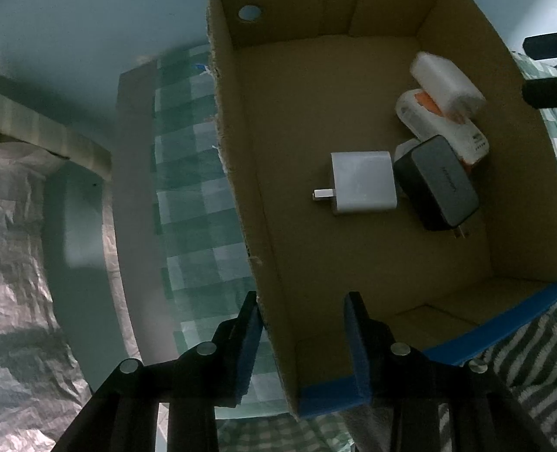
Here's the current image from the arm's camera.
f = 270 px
nearer item, the dark grey charger block at 439,184 vs the flat white square charger at 363,181: dark grey charger block
nearer item, the green-and-white checked cloth at 191,214 vs pixel 72,224: green-and-white checked cloth at 191,214
nearer item, the white rectangular plug block at 447,82 vs pixel 308,105: white rectangular plug block at 447,82
nearer item, pixel 389,162 vs pixel 450,323: pixel 450,323
nearer item, pixel 336,37 vs pixel 394,168: pixel 394,168
the white-and-orange pack at 434,123 observed depth (cm): 18.3
